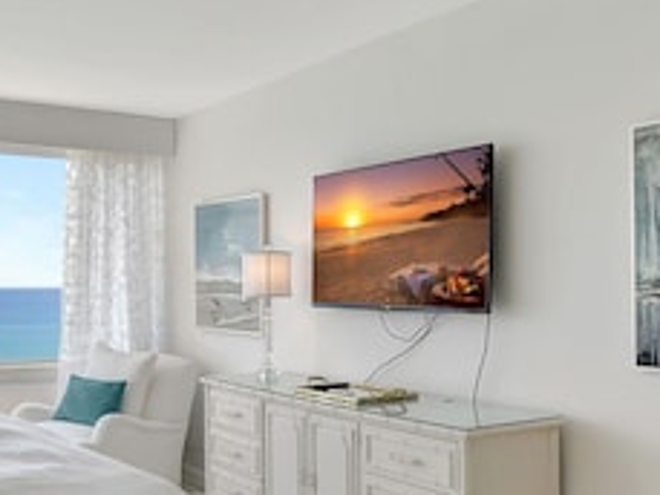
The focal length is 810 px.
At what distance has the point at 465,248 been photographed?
133 inches

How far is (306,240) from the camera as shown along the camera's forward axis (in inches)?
170

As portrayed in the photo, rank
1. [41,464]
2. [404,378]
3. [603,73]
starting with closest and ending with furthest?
[41,464] → [603,73] → [404,378]

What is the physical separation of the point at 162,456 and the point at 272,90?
85.0 inches

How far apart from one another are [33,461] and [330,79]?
2556 mm

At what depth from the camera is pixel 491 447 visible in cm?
293

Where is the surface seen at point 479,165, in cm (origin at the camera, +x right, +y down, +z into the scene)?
(56, -32, 333)

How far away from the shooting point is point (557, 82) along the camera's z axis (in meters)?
3.17

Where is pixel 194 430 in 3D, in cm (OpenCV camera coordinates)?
(-90, 117, 514)

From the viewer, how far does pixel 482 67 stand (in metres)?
3.43

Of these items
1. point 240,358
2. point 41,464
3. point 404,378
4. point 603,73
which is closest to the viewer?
point 41,464

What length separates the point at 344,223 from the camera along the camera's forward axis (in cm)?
396

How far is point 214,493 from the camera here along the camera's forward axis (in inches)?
162

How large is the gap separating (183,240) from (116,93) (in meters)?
1.11

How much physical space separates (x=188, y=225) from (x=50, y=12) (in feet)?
7.20

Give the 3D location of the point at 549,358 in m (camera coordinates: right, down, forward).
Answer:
(0.78, 0.41, 3.19)

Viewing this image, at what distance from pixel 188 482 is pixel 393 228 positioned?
2.35 m

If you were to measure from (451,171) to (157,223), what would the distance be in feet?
8.62

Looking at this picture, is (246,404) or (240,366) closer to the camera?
(246,404)

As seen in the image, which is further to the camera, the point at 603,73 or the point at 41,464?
the point at 603,73

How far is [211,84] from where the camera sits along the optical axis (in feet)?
15.3

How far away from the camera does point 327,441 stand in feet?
11.3

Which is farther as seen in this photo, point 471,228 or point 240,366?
point 240,366
